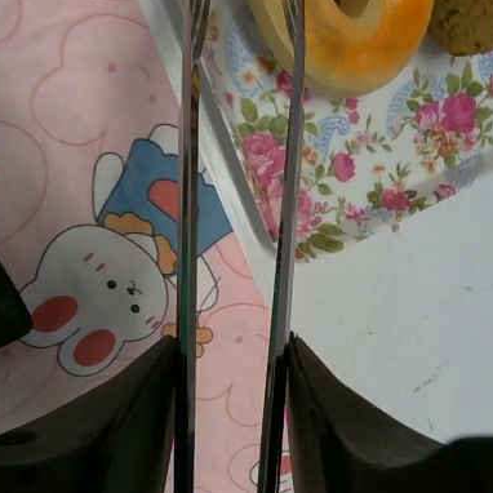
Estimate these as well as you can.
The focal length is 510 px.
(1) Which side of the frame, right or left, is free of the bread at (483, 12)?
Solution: left
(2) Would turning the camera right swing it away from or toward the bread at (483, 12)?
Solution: toward
